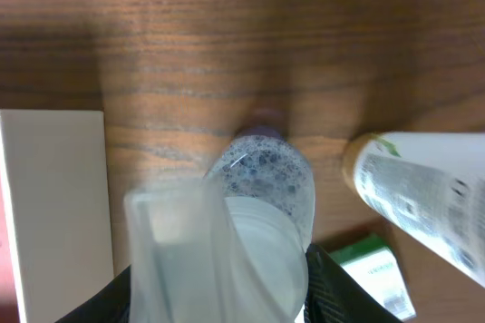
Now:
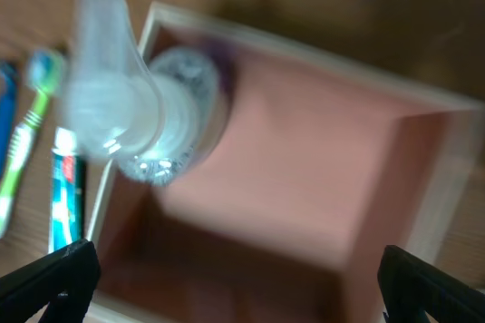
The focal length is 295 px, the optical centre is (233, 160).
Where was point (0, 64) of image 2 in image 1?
out of view
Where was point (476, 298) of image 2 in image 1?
on the gripper
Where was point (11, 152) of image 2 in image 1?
out of view
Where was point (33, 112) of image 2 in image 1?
out of view
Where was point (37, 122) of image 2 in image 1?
out of view
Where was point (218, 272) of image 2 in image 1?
out of view
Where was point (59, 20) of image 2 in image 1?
out of view
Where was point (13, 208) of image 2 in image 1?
out of view
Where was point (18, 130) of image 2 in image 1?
out of view
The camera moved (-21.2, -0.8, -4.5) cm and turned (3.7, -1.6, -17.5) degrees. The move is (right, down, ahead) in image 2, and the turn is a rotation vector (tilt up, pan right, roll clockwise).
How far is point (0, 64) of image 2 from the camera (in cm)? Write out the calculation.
Match in image 1: out of view, so can't triangulate
Depth by eye ≈ 27.2 cm
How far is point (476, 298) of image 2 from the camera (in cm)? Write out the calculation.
Match in image 1: it moves with the camera, so can't triangulate
Depth by eye ≈ 6.1 cm
